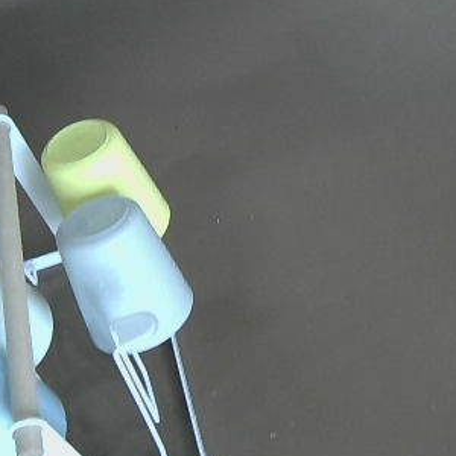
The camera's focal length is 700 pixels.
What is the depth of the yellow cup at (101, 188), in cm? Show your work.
Actual size ≈ 6.2 cm
Endpoints: (64, 214), (141, 162)
Size in the image = √((141 − 64)² + (214 − 162)²) = 93 px
Distance from the camera = focal length × actual size / size in the image = 700 × 6.2 / 93 = 46.7 cm
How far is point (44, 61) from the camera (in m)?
0.78
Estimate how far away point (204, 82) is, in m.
0.72
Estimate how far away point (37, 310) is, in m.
0.46
